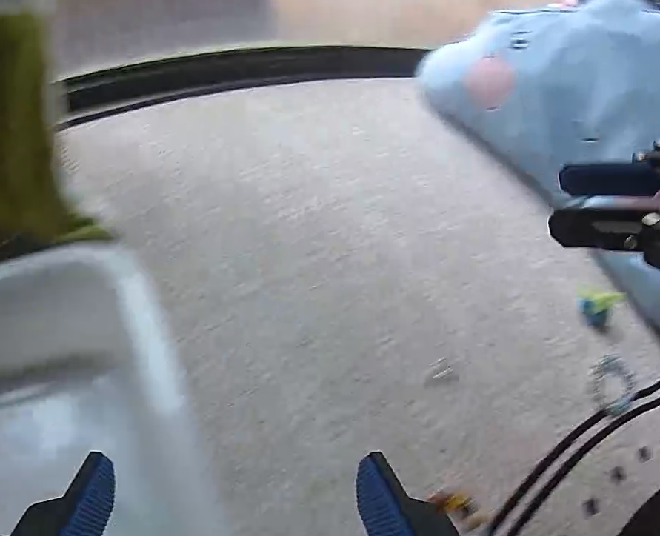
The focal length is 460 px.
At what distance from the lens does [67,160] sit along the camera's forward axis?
0.404 m

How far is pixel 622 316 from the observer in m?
0.425

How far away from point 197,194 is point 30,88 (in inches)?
6.90

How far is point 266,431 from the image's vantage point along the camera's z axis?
261mm

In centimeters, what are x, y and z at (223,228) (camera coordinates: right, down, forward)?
(-8.7, -3.4, 37.2)

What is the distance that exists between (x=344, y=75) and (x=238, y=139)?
262 millimetres

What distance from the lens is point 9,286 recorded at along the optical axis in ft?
0.718

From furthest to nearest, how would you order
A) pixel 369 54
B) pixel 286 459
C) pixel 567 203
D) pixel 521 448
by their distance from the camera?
pixel 369 54 > pixel 567 203 > pixel 521 448 > pixel 286 459

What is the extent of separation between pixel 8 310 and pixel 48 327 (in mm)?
29

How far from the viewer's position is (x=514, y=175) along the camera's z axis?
0.551 meters

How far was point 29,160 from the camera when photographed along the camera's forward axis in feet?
0.928

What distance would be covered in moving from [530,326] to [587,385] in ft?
0.243

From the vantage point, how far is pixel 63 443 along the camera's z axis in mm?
223

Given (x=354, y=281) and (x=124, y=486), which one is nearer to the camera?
(x=124, y=486)

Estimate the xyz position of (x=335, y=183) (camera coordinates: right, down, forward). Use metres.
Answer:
(0.008, -0.083, 0.445)

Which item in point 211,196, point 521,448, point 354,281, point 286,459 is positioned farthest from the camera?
point 211,196

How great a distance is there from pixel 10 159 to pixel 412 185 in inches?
14.72

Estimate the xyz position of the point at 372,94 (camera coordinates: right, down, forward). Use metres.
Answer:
(0.069, -0.246, 0.616)

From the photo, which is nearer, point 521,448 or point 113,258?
point 113,258

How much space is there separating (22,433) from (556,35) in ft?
2.130

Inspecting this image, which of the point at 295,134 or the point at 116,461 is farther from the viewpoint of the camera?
the point at 295,134

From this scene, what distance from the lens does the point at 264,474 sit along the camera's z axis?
0.242 meters

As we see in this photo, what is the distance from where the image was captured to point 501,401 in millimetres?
315
